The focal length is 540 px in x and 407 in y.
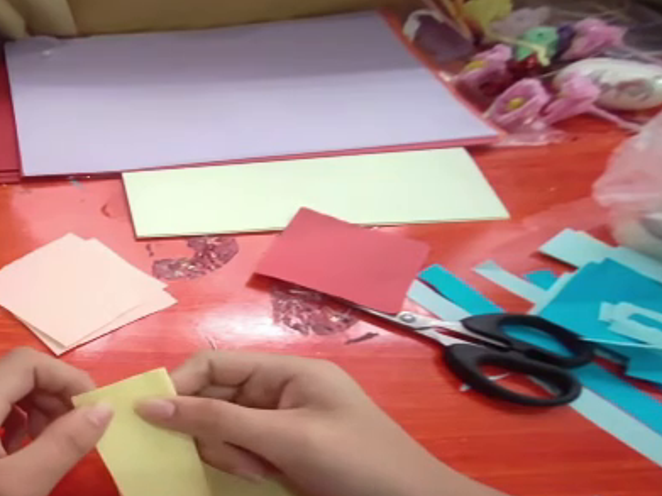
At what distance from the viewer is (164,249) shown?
313 millimetres

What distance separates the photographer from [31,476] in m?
0.13

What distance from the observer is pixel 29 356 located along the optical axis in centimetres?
15.2

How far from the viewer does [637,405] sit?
31.5 cm

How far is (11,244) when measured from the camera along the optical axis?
28.1cm

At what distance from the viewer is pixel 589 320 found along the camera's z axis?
34.3 centimetres

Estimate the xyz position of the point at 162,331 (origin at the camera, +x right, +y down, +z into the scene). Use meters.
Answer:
(-0.070, 0.048, 0.265)

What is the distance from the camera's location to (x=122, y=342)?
0.819 feet

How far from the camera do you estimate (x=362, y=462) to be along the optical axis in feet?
0.57

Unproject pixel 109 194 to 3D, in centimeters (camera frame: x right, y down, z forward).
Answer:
(-12.1, -5.1, 33.6)

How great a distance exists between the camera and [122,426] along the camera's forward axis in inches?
6.70
